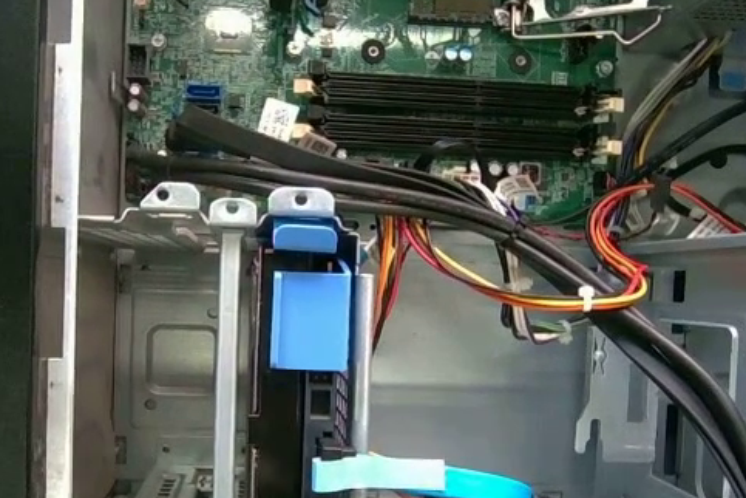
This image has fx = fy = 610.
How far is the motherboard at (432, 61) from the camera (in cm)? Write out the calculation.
Actual size: about 24.3 cm
Edges: (128, 33), (614, 79)
Apparent size = sqrt((614 - 128)^2 + (79 - 33)^2) = 488 px
Depth = focal length * actual size / apparent size = 610 * 24.3 / 488 = 30.4 cm
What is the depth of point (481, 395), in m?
0.328
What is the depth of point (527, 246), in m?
0.244
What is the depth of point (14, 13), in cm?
14.0
